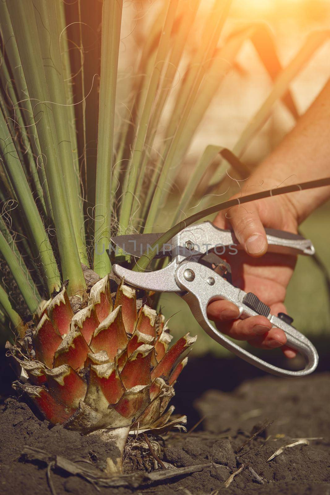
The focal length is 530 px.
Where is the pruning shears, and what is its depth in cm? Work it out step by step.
Location: (215, 281)
Edge pixels: (114, 236), (317, 355)
Apparent size = sqrt((317 - 114)^2 + (355 - 236)^2) = 235 px
Real size: about 19.0 cm
Depth = focal length * real size / apparent size = 530 * 19.0 / 235 = 42.9 cm
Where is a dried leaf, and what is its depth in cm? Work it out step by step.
Location: (288, 446)
Edge pixels: (267, 459), (306, 439)
Apparent size = sqrt((306 - 267)^2 + (459 - 439)^2) = 44 px
Real size: about 3.7 cm
Depth = focal length * real size / apparent size = 530 * 3.7 / 44 = 44.6 cm
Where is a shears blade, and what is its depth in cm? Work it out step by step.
Location: (141, 244)
Edge pixels: (111, 240), (171, 249)
Apparent size = sqrt((171 - 111)^2 + (249 - 240)^2) = 61 px
Real size: about 4.5 cm
Depth = focal length * real size / apparent size = 530 * 4.5 / 61 = 39.1 cm
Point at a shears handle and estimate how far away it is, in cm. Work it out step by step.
Location: (247, 307)
Edge pixels: (176, 270), (314, 370)
Apparent size = sqrt((314 - 176)^2 + (370 - 270)^2) = 170 px
Real size: about 13.7 cm
Depth = focal length * real size / apparent size = 530 * 13.7 / 170 = 42.7 cm
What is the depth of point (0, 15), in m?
0.37
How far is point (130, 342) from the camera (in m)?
0.36
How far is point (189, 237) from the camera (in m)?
0.43
